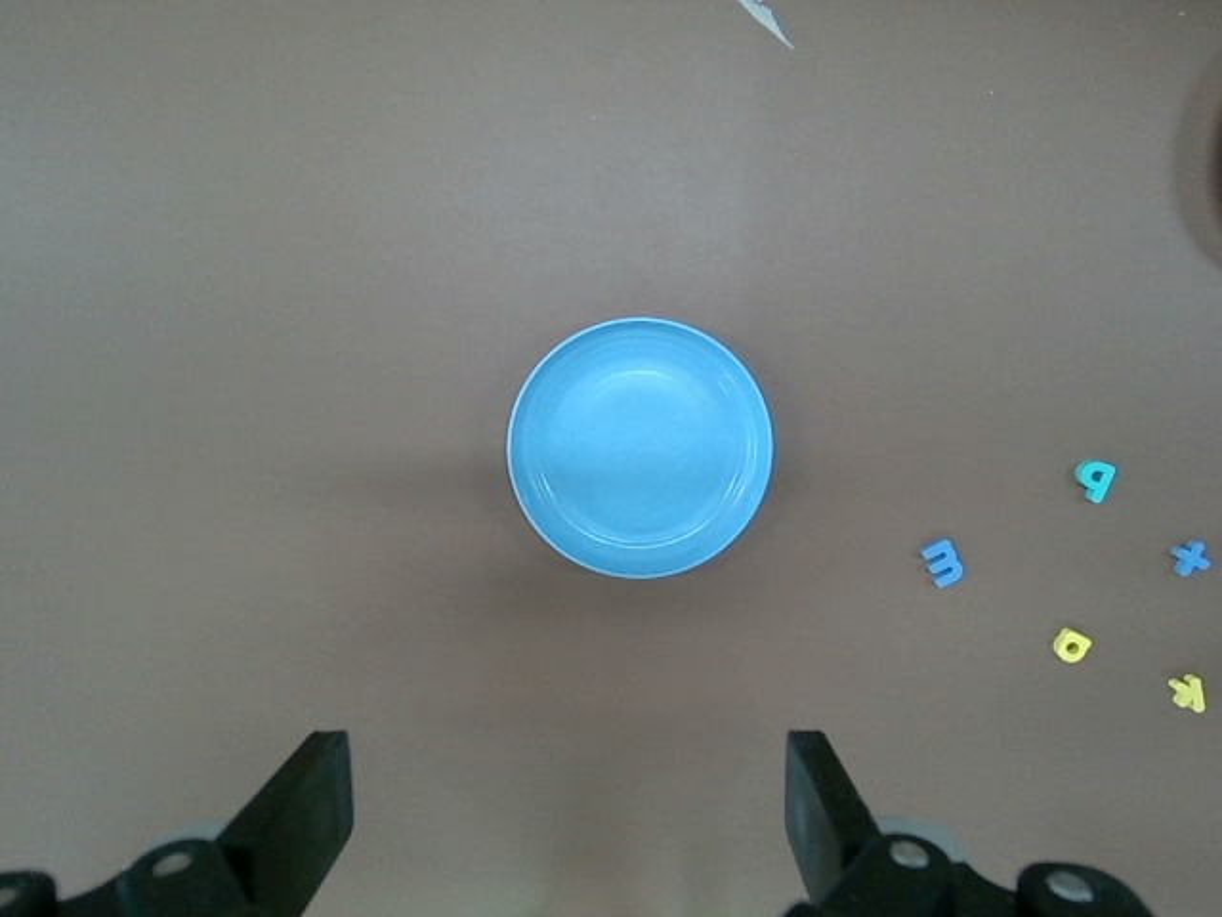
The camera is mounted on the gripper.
* **the blue plate width (real):** 0.20 m
* **estimated depth of the blue plate:** 0.57 m
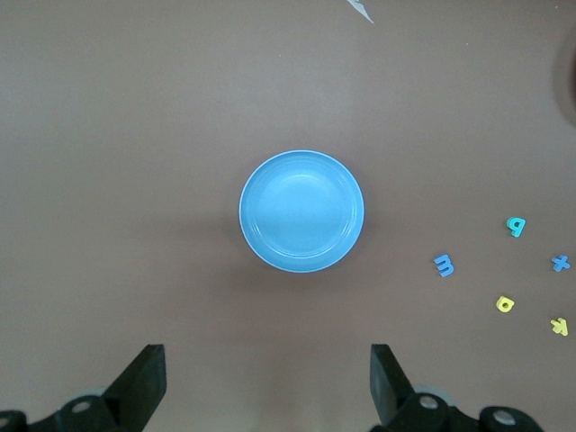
* **estimated depth of the blue plate:** 0.57 m
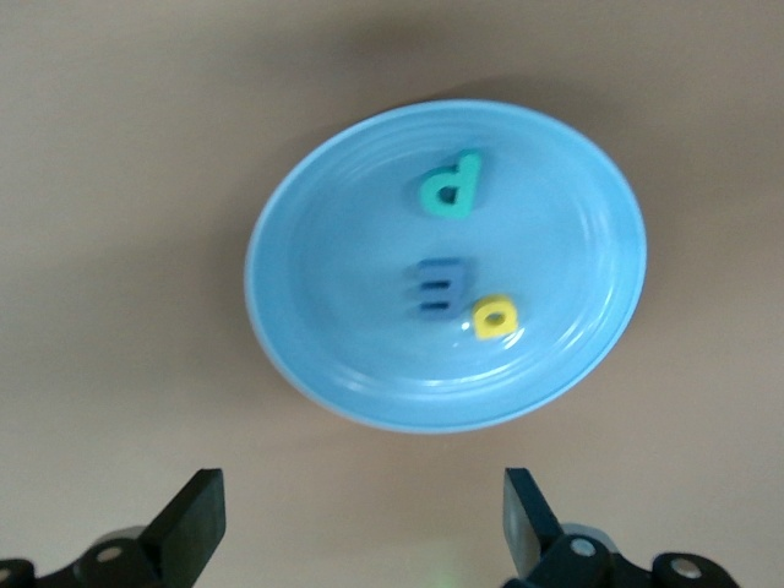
* **estimated depth of the blue plate:** 0.24 m
